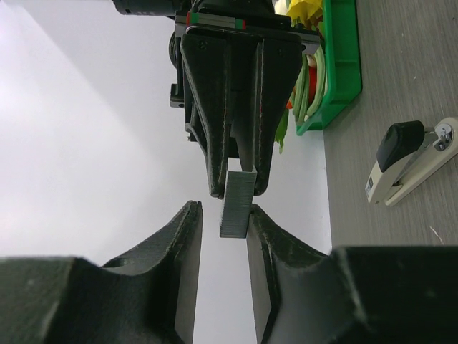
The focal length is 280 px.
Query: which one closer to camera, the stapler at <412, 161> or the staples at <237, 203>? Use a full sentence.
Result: Comparing the stapler at <412, 161> and the staples at <237, 203>, the smaller distance from the camera belongs to the staples.
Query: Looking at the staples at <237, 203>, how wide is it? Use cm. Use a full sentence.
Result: The staples at <237, 203> measures 1 cm across.
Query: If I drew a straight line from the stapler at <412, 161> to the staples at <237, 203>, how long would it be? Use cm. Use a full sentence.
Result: Taking depth into account, the stapler at <412, 161> and the staples at <237, 203> are 28 cm apart.
